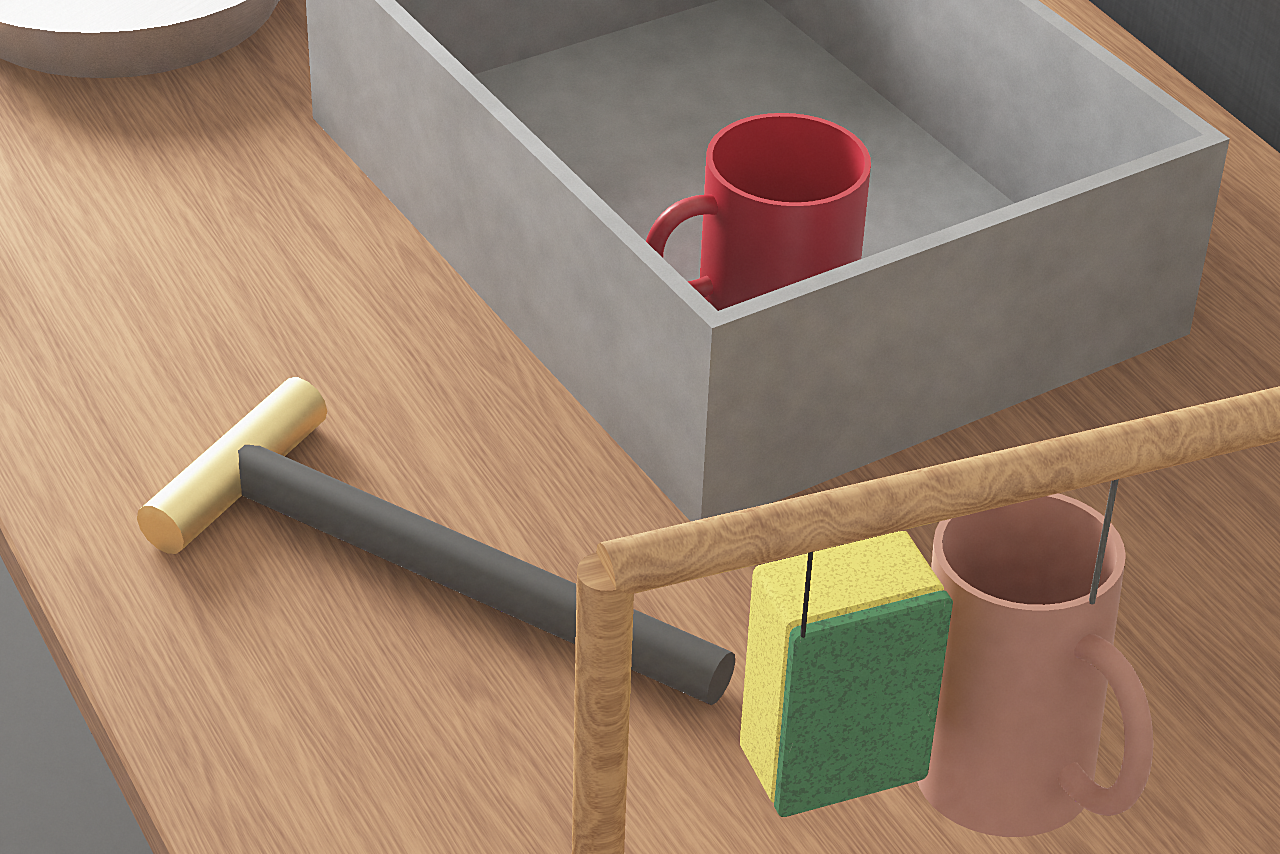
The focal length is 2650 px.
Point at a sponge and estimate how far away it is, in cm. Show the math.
Location: (844, 672)
Opposite edges: (746, 666), (941, 681)
Apparent size = sqrt((941 - 746)**2 + (681 - 666)**2) = 196 px
Real size ~ 6.7 cm
Depth = focal length * real size / apparent size = 2650 * 6.7 / 196 = 90.6 cm
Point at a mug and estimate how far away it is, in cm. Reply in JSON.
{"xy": [770, 231], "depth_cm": 129.0}
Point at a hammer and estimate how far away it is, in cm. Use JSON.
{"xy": [398, 537], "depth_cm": 119.3}
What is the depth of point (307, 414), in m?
1.261
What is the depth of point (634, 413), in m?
1.253
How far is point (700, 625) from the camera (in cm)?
118.6
